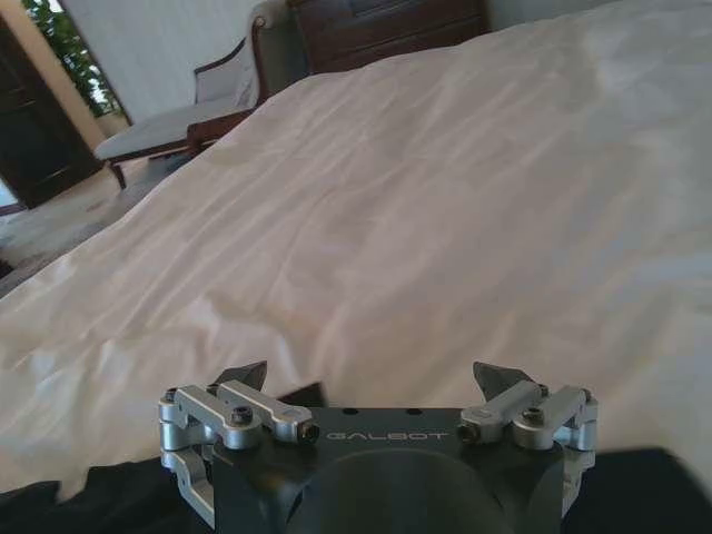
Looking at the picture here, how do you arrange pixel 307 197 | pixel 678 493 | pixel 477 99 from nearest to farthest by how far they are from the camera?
pixel 678 493 → pixel 307 197 → pixel 477 99

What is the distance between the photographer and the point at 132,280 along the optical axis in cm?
59.2

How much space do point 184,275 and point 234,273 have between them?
9.1 centimetres

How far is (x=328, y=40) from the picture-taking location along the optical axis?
2.70m

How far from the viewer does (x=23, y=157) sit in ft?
13.01

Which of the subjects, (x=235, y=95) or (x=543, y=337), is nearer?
(x=543, y=337)

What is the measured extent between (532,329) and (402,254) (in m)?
0.15

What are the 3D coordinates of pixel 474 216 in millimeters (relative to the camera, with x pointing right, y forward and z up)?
(128, 452, 56)

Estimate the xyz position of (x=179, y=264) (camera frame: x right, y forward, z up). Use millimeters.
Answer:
(-228, 579, 8)

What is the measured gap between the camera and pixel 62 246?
285.6cm

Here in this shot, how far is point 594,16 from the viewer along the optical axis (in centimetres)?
99.5

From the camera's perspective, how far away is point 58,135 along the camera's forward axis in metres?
4.19

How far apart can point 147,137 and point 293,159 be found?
2.89 meters

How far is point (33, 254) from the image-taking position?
2.92 m

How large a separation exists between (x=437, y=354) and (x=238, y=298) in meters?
0.23

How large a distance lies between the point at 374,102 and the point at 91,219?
2.98m

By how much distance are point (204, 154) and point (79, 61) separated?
4.32 meters

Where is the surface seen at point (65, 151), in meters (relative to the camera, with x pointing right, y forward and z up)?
(-2.808, 4.242, 1.163)

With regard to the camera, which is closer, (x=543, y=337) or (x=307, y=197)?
(x=543, y=337)

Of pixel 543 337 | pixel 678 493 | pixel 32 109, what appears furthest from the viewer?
pixel 32 109

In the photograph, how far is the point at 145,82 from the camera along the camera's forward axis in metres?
3.73

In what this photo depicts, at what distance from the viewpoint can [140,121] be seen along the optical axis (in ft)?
12.24
